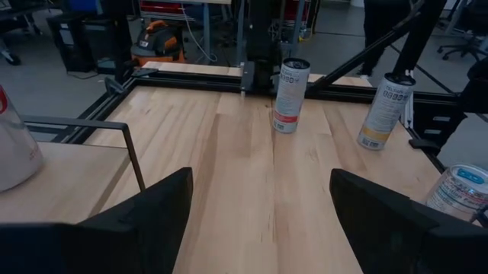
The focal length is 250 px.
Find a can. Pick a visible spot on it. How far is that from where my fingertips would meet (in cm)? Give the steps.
Where the fingertips would meet: at (268, 182), depth ~ 11.0 cm
Can: at (295, 67), depth ~ 47.8 cm
Ahead = object depth - fingertip depth = 47.8 - 11.0 = 36.8 cm
Right of the fingertips ~ 8.6 cm
Down from the fingertips ~ -15.9 cm
Straight-line distance = sqrt(ahead**2 + right**2 + down**2) = sqrt(36.8**2 + 8.6**2 + (-15.9)**2) = 41.0 cm
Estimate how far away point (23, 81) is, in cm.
251.3
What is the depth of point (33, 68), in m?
2.778
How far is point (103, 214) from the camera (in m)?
0.064
